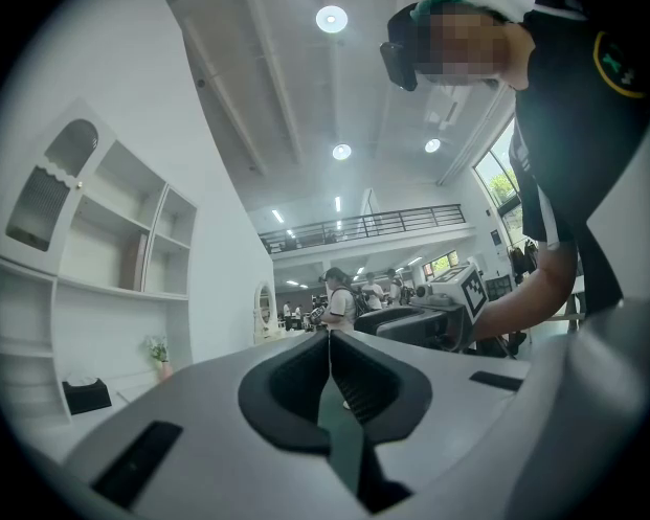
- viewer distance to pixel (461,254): 5.6 meters
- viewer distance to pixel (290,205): 6.0 meters
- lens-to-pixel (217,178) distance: 1.5 meters
